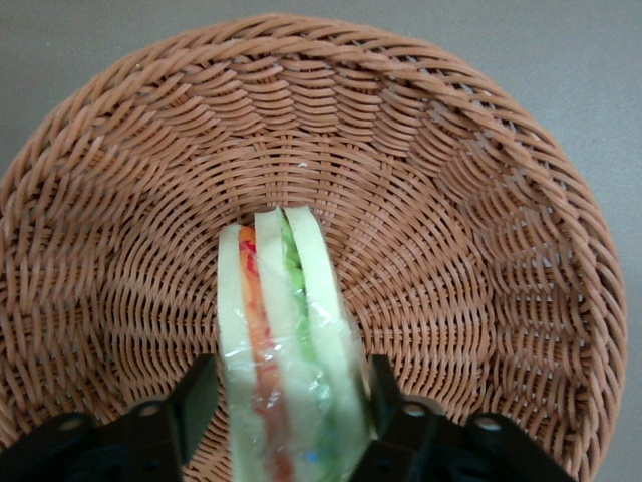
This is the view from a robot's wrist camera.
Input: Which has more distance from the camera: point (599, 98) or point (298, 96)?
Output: point (599, 98)
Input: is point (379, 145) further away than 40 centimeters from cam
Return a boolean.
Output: false
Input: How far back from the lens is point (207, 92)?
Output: about 17.0 centimeters
